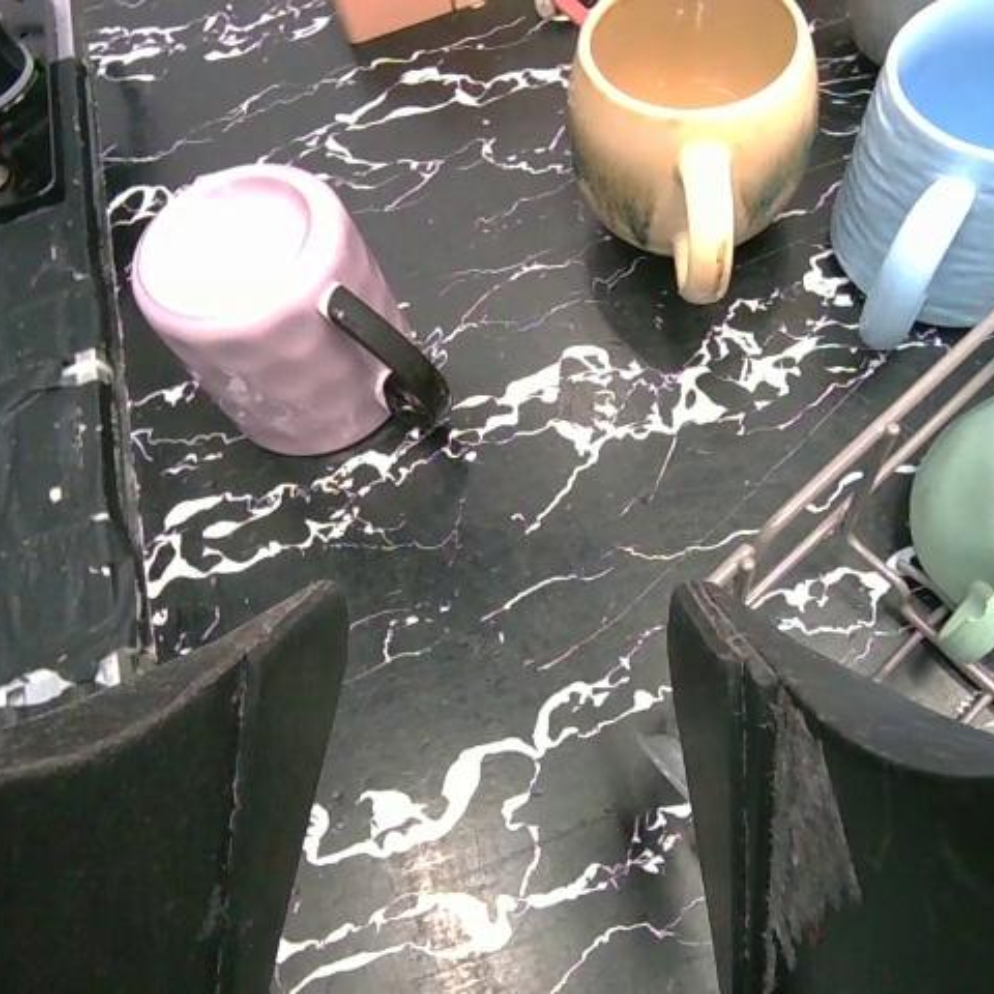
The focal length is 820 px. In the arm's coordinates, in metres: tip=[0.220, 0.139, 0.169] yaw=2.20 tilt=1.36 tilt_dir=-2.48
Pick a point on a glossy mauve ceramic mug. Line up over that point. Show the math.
Glossy mauve ceramic mug: at (257, 280)
Where the gripper would land: (577, 752)
Gap right in the picture ≈ -0.101 m
Gap up in the picture ≈ 0.147 m
Picture right, in the arm's axes = (cos(yaw), sin(yaw)) = (cos(2.20), sin(2.20)) = (-0.589, 0.808)
Picture up, in the arm's axes = (-sin(yaw), cos(yaw)) = (-0.808, -0.589)
Move = gap right × picture right + gap up × picture up = -0.101 × (-0.589, 0.808) + 0.147 × (-0.808, -0.589) = (-0.059, -0.168) m
Target = tip + move = (0.220, 0.139) + (-0.059, -0.168) = (0.161, -0.029) m
Length of the move = √((-0.059)² + (-0.168)²) = 0.178 m
Lined up before the move (within 0.02 m)? 0.178 ≥ 0.02, so no
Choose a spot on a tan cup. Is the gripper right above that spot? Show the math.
Tan cup: at (690, 92)
Where the gripper would land: (577, 752)
Gap right in the picture ≈ 0.062 m
Gap up in the picture ≈ 0.267 m
Picture right, in the arm's axes = (cos(yaw), sin(yaw)) = (cos(2.20), sin(2.20)) = (-0.589, 0.808)
Picture up, in the arm's axes = (-sin(yaw), cos(yaw)) = (-0.808, -0.589)
Move = gap right × picture right + gap up × picture up = 0.062 × (-0.589, 0.808) + 0.267 × (-0.808, -0.589) = (-0.252, -0.107) m
Target = tip + move = (0.220, 0.139) + (-0.252, -0.107) = (-0.032, 0.032) m
Length of the move = √((-0.252)² + (-0.107)²) = 0.274 m
Lined up (within 0.02 m)? 0.274 ≥ 0.02, so no
